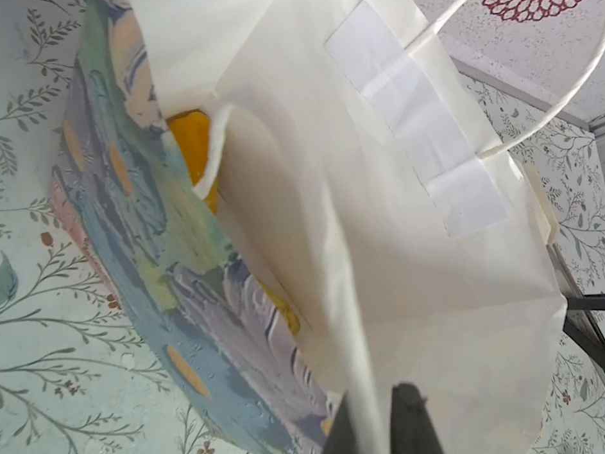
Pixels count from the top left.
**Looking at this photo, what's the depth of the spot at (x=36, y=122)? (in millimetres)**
363

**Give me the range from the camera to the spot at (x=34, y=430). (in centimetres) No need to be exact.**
34

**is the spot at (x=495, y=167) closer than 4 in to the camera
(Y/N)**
N

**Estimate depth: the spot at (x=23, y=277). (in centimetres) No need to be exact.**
35

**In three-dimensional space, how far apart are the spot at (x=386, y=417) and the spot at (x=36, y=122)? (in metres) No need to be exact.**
0.37

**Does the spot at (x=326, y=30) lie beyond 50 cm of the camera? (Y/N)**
N

